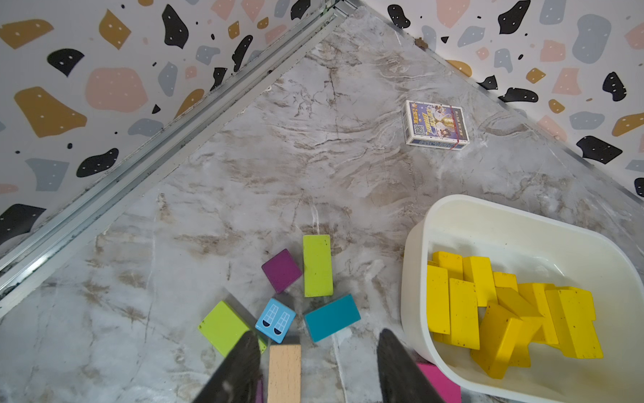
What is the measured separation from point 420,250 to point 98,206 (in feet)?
1.13

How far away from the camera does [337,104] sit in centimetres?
34.1

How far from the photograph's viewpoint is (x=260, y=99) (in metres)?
0.32

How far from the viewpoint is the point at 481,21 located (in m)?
0.37

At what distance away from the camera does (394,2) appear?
423 mm

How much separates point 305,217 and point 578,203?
0.40 m

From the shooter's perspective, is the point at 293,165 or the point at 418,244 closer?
the point at 418,244

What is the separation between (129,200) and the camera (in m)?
0.25

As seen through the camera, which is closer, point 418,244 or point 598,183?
point 418,244

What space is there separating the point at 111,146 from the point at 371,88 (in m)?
0.34

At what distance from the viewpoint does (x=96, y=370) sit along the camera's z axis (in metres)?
0.20

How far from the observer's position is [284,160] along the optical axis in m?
0.30

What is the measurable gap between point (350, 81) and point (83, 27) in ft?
0.95

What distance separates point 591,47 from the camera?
32.9 centimetres

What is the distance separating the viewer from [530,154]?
373 mm

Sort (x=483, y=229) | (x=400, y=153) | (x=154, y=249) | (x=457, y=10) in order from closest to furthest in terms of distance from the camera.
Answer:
(x=154, y=249) → (x=483, y=229) → (x=400, y=153) → (x=457, y=10)

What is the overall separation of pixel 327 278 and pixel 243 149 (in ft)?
0.57

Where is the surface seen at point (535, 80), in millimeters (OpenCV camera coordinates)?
(334, -177, 385)

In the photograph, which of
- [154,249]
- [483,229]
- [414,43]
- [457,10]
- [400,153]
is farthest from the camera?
[414,43]

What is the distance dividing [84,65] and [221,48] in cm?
15.9

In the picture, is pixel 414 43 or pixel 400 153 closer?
pixel 400 153

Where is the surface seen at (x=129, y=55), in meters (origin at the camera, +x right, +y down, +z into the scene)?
(-0.198, -0.141, 0.250)

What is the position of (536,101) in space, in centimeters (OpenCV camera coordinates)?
(35.0, -15.3, 40.2)
